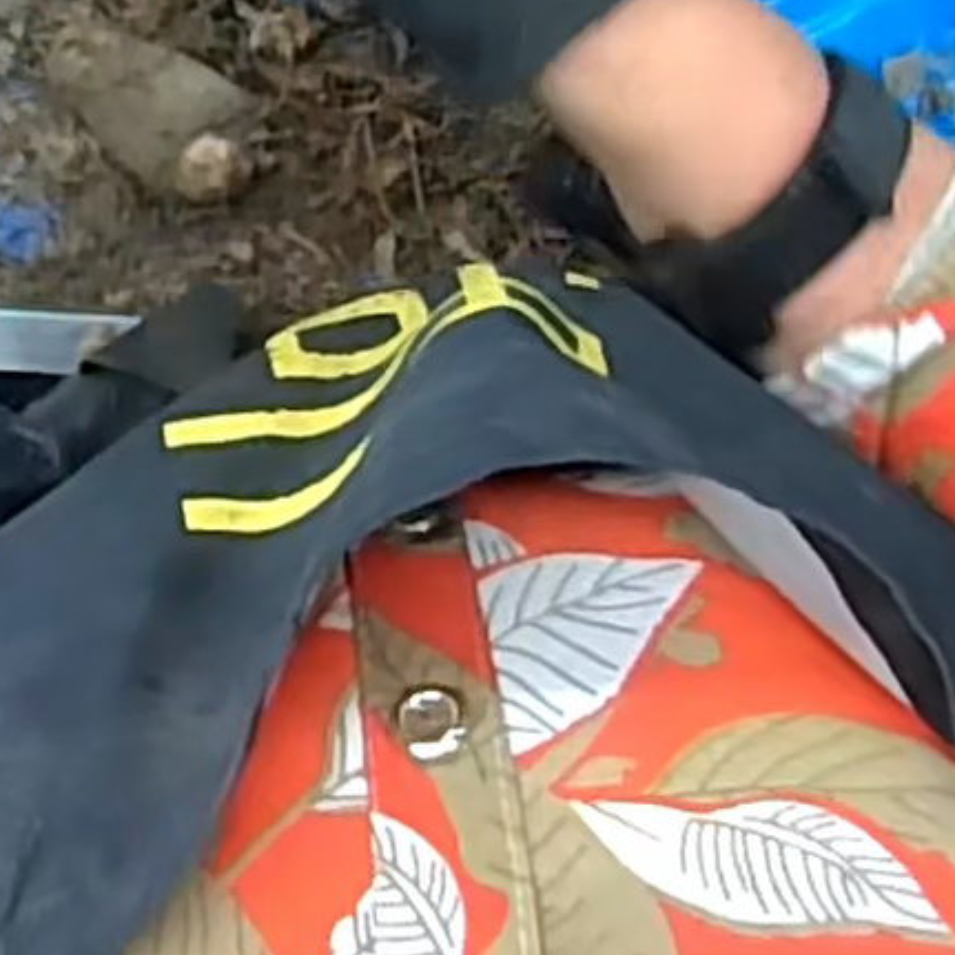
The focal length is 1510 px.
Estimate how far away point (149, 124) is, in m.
0.441
